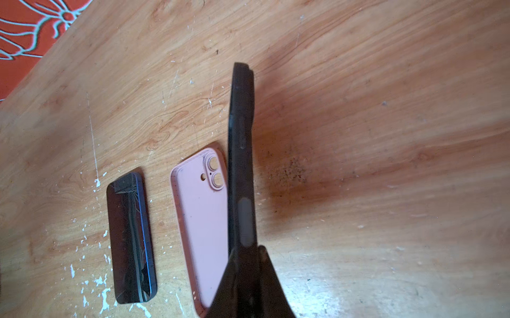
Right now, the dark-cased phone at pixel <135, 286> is 0.212 m from the gripper tips.
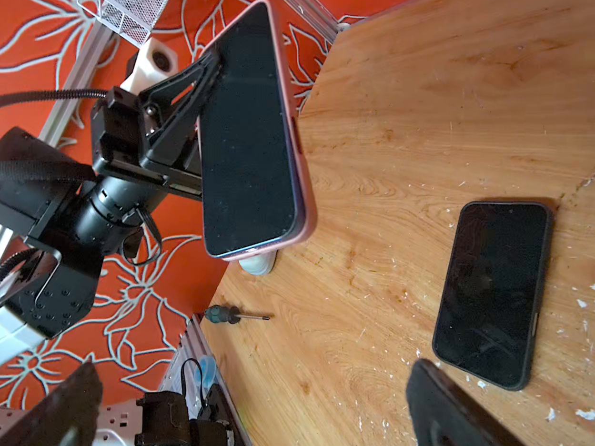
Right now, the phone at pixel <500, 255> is 0.300 m from the gripper tips.
